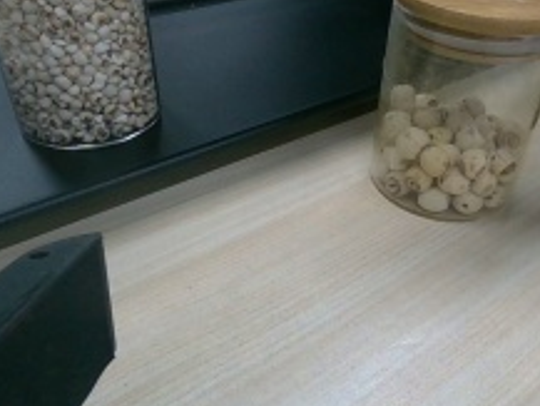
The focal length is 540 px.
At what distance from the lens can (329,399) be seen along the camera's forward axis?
149 millimetres

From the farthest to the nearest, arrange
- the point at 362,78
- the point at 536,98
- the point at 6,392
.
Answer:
the point at 362,78, the point at 536,98, the point at 6,392

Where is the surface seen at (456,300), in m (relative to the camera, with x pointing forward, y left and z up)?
(0.180, -0.064, -0.033)

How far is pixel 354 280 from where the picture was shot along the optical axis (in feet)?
0.612

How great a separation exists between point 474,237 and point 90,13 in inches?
6.68

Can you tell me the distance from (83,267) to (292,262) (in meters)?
0.115

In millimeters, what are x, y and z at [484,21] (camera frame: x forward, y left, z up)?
(166, -68, 58)

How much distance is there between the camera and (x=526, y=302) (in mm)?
180

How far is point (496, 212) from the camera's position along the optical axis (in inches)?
8.63

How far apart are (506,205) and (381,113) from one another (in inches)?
2.65

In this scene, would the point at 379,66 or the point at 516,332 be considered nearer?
the point at 516,332

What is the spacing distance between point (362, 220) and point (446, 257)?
0.036 meters

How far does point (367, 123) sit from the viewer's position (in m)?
0.277

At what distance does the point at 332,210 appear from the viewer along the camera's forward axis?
0.218 meters

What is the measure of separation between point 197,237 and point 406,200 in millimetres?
85

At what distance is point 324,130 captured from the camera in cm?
26.9

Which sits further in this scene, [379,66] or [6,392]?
[379,66]

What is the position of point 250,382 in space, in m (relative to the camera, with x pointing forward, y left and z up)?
(0.154, 0.005, -0.051)

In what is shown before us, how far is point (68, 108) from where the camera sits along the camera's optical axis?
8.92 inches

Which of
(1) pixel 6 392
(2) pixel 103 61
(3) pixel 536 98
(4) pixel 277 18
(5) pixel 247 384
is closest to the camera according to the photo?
(1) pixel 6 392

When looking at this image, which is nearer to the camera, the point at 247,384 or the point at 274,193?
the point at 247,384

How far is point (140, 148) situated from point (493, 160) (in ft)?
0.482

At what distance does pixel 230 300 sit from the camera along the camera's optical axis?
0.178 metres
